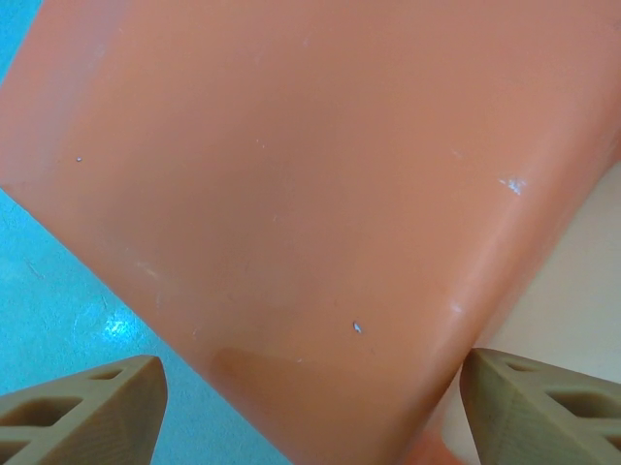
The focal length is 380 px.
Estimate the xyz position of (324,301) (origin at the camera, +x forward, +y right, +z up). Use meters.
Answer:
(0.086, 0.004, -0.016)

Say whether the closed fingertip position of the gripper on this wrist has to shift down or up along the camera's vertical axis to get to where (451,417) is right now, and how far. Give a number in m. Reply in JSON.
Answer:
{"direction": "down", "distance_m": 0.035}

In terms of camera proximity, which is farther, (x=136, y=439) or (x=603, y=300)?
(x=603, y=300)

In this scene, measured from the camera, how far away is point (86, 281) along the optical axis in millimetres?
216

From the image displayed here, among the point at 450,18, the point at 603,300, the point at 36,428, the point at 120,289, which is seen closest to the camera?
the point at 36,428

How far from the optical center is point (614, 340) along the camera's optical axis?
12.7 centimetres

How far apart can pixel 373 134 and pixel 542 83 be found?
3.5 centimetres

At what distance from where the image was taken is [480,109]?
0.079 meters

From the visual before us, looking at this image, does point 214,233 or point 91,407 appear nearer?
point 91,407

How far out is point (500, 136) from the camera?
0.077m

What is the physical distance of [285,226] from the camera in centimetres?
9.2

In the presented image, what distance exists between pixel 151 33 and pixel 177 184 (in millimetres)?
51

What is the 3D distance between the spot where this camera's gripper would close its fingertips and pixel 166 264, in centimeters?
4.7

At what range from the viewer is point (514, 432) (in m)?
0.071

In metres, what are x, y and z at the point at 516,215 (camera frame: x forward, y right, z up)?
(0.075, 0.042, 0.003)

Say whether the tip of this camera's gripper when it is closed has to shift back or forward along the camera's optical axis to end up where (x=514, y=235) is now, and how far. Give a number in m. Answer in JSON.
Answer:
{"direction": "back", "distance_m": 0.019}

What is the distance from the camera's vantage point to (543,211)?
76 millimetres

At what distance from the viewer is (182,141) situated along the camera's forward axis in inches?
4.19

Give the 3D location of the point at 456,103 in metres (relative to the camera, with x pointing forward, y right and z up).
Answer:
(0.081, 0.032, 0.027)

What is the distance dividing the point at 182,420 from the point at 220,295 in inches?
4.63

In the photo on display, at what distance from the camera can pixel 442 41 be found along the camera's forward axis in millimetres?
84

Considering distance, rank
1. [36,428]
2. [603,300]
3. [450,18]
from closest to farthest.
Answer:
[36,428] → [450,18] → [603,300]

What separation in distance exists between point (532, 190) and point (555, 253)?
8.0 centimetres

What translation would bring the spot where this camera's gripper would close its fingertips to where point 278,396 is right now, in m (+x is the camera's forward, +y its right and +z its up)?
(-0.005, -0.007, -0.005)

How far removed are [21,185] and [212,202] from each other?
3.23 inches

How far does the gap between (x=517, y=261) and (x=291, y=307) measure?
0.163 feet

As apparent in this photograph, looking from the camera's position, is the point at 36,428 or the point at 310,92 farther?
the point at 310,92
